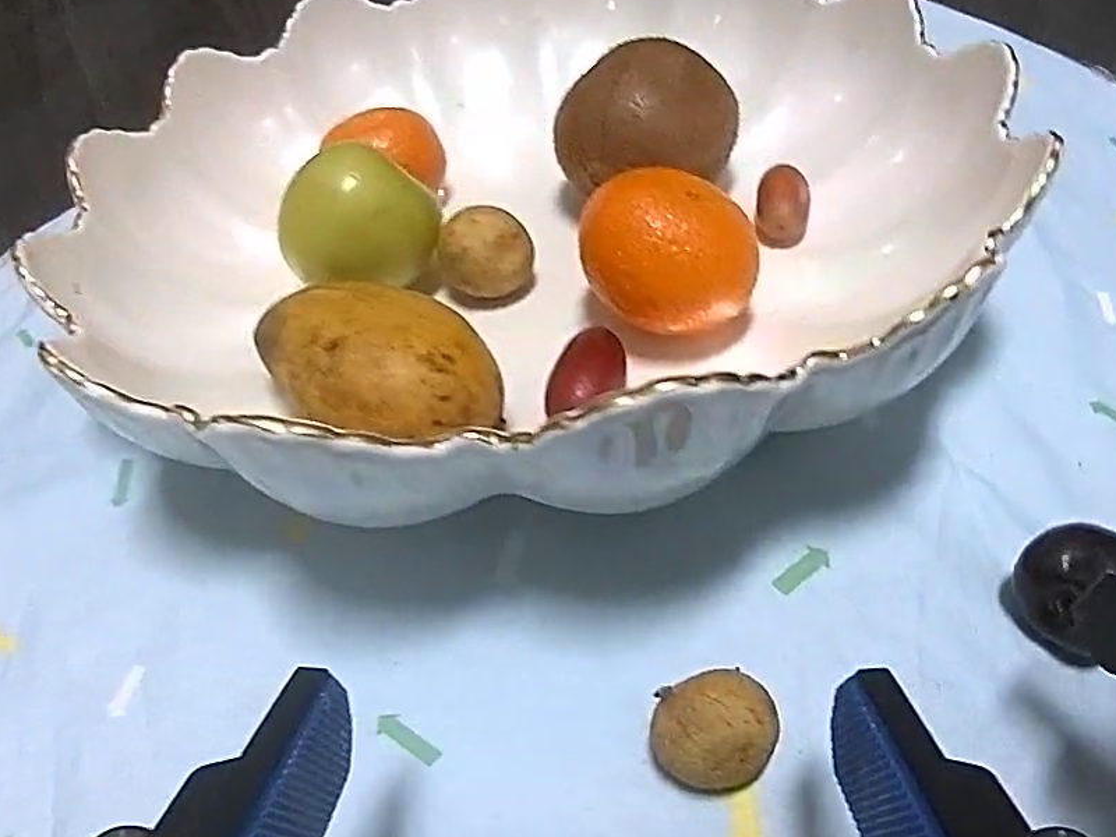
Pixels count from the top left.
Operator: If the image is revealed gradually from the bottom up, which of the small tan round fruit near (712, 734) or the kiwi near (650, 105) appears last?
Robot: The kiwi.
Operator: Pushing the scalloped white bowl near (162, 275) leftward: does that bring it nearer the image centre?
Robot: No.
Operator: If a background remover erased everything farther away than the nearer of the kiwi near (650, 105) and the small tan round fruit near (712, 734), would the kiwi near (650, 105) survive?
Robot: No.
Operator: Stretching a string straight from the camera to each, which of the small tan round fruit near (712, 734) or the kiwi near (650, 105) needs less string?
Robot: The small tan round fruit.
